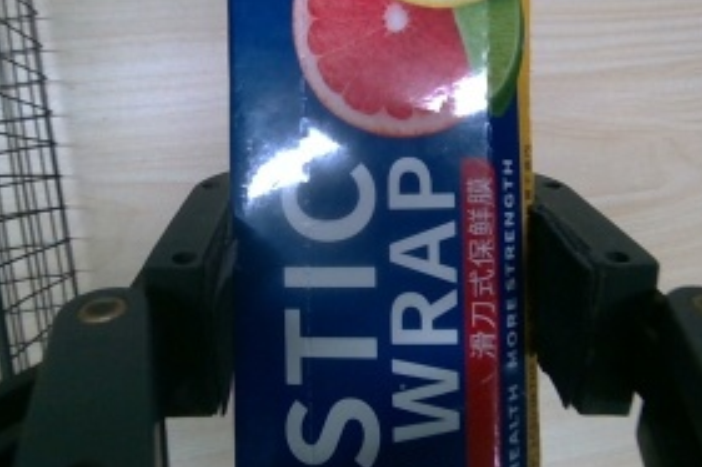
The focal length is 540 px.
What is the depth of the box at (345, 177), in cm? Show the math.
Actual size ≈ 4.6 cm
Edge pixels: (233, 179), (530, 174)
Size in the image = √((530 − 233)² + (179 − 174)²) = 297 px
Depth = focal length × actual size / size in the image = 540 × 4.6 / 297 = 8.4 cm
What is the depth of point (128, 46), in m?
0.223
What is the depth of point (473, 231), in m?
0.082
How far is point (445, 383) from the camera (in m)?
0.080
